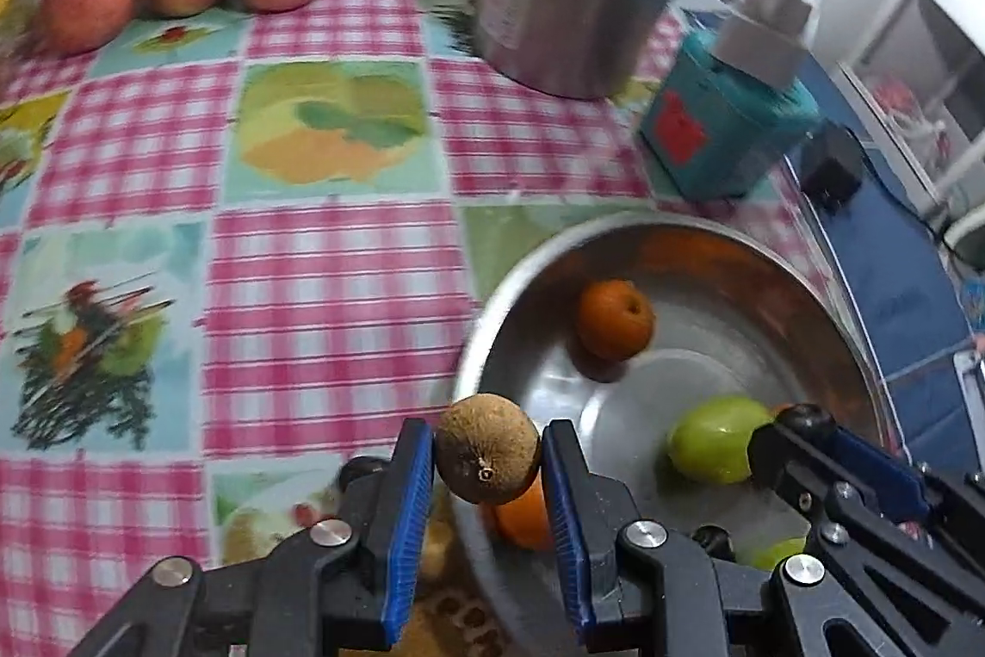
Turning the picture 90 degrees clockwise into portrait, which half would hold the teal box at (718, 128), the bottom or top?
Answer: bottom
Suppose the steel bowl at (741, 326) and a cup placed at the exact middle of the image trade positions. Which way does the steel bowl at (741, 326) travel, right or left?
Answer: left
